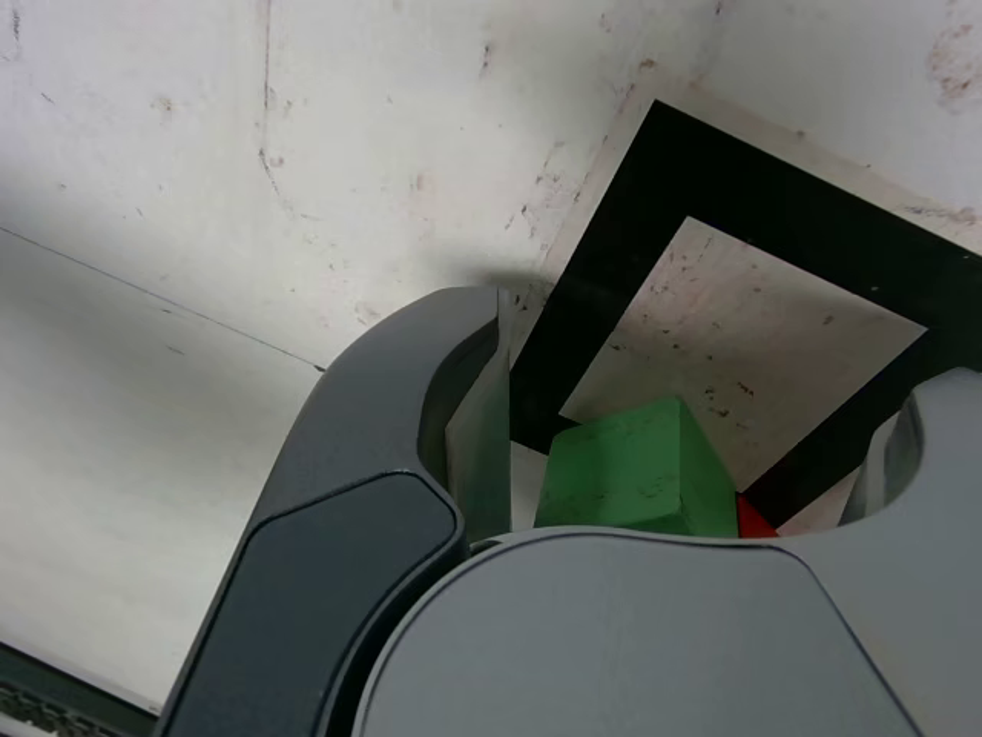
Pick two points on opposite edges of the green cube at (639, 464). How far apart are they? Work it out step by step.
True size ≈ 5.2 cm
Opposite edges: (547, 458), (727, 470)
Size in pixels = √((727 − 547)² + (470 − 458)²) = 180 px
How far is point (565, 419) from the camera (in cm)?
17.9
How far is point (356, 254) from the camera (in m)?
0.157
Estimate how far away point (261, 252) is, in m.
0.163
